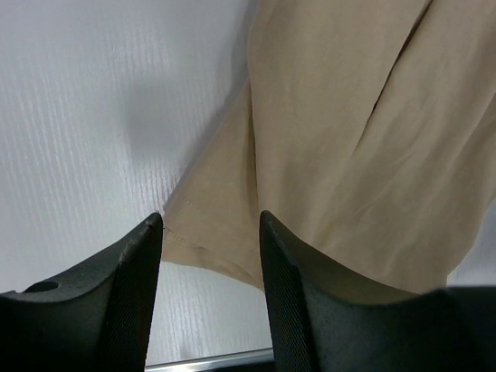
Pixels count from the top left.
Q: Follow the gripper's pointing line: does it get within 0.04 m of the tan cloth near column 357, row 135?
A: no
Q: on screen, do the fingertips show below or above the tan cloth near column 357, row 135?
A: In the camera image, the fingertips are below the tan cloth near column 357, row 135.
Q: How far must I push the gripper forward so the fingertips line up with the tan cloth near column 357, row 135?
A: That'd be 0.078 m.
